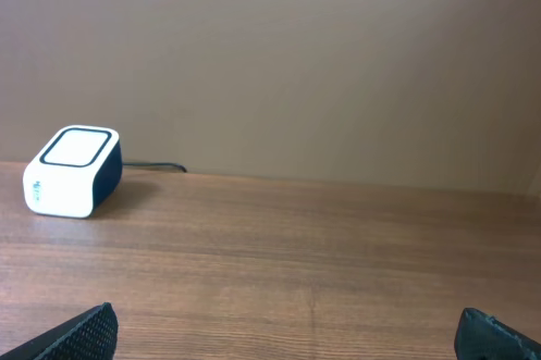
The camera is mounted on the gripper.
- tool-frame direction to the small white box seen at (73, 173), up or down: down
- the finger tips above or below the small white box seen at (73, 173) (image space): below
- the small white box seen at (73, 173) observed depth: 44 cm
